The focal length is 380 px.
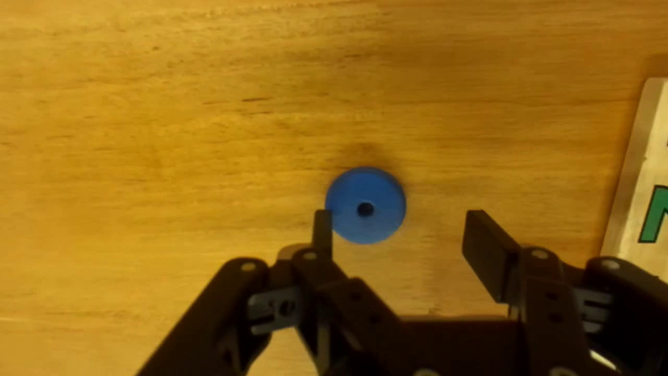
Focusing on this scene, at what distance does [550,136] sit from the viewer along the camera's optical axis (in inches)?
6.89

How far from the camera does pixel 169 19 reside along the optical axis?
0.17 m

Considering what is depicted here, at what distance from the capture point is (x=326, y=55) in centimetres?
17.0

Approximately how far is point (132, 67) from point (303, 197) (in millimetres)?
100

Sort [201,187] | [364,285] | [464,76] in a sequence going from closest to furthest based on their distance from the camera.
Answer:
[364,285] → [464,76] → [201,187]

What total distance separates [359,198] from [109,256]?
5.66 inches

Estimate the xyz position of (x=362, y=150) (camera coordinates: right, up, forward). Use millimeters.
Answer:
(14, 19, 182)

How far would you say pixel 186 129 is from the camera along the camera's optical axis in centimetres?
18.5

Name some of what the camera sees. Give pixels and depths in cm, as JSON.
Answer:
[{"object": "green numeral", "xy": [654, 214], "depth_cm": 17.4}]

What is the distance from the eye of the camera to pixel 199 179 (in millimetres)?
192

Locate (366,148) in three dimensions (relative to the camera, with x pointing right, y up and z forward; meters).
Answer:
(0.015, 0.020, 0.182)

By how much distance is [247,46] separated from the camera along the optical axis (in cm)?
17.2

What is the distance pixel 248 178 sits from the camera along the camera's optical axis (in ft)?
0.62

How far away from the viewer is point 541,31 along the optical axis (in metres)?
0.16

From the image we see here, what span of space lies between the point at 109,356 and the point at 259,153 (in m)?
0.16

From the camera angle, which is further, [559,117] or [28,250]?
[28,250]

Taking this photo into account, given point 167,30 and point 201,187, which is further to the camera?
point 201,187

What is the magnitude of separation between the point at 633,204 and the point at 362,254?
12.6 cm
